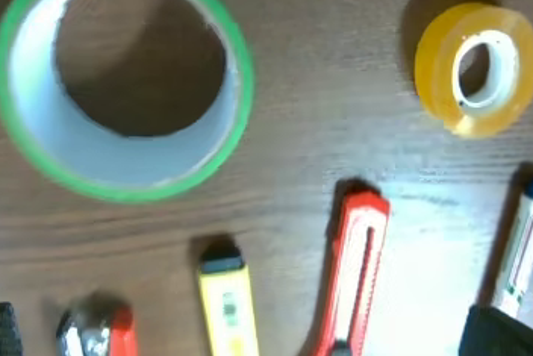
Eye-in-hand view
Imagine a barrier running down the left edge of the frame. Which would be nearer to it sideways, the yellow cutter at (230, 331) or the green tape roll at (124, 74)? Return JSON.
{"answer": "the green tape roll"}

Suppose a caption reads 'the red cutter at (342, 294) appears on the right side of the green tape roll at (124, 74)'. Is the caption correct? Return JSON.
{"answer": "yes"}

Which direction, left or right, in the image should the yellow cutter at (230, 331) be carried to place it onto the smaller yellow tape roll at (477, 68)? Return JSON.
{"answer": "right"}

